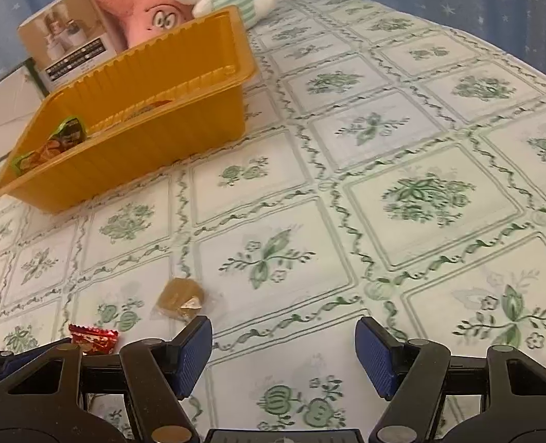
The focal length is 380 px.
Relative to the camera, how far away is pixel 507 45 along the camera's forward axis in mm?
754

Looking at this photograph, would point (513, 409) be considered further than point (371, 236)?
No

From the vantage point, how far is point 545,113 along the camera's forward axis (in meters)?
0.220

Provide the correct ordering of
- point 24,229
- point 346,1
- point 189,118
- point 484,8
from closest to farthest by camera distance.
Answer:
point 189,118
point 24,229
point 346,1
point 484,8

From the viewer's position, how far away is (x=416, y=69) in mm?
310

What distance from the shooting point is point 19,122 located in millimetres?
529

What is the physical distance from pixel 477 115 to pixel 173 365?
0.833ft

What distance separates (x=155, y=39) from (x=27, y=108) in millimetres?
293

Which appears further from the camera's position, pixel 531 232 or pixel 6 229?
pixel 6 229

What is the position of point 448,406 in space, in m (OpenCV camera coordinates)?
(0.067, 0.070, 0.124)

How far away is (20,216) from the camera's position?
37.3 centimetres

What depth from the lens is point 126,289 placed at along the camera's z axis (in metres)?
0.235

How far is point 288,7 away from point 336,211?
48.9cm

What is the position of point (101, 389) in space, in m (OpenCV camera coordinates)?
(-0.043, 0.041, 0.082)

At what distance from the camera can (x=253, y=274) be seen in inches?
8.30

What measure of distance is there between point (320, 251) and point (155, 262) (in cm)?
11.0

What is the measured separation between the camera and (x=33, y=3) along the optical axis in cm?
70.5

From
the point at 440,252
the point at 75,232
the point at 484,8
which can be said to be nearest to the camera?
the point at 440,252

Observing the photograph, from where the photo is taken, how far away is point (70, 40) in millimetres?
490

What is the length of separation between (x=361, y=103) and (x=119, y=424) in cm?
28.2

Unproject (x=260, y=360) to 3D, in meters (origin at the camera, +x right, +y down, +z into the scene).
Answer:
(-0.006, 0.065, 0.173)

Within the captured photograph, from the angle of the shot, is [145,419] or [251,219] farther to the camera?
[251,219]

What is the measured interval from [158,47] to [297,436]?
444 millimetres
